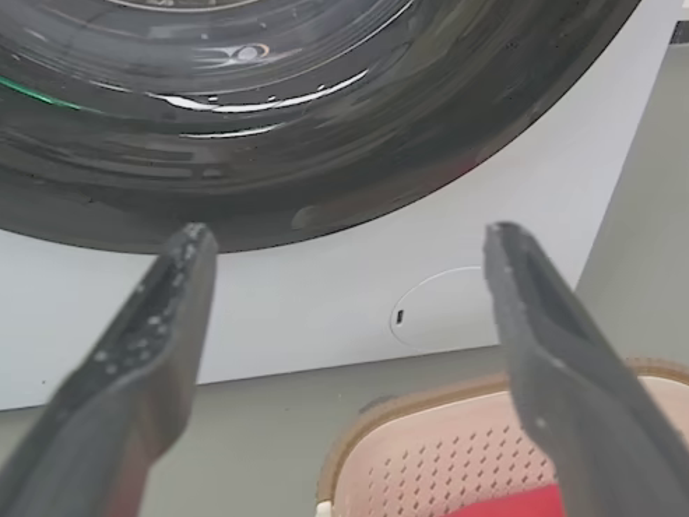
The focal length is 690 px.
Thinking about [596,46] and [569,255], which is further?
[569,255]

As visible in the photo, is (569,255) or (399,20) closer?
(399,20)

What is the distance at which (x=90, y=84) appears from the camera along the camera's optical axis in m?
0.39

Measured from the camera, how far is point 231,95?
0.40 meters

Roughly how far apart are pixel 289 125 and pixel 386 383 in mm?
328

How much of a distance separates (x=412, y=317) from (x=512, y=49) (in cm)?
28.8

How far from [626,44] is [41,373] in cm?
50.9

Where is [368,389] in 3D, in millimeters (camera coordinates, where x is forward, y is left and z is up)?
(650, -23, -120)

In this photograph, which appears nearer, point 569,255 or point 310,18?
point 310,18

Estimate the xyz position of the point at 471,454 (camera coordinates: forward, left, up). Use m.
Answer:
(0.521, -0.095, -0.145)

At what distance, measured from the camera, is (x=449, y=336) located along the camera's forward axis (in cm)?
63.0

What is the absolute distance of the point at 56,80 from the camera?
15.01 inches

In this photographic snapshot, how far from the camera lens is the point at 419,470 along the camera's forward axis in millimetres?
514

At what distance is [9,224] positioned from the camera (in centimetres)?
41.0

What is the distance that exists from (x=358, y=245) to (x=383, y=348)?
139 mm

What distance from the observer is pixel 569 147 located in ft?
1.62

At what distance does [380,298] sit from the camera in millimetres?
577

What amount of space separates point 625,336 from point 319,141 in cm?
44.7

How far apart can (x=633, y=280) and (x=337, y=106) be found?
1.658 ft

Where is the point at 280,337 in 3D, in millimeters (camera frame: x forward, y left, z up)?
(591, 53, -66)

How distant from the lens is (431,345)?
0.64 metres
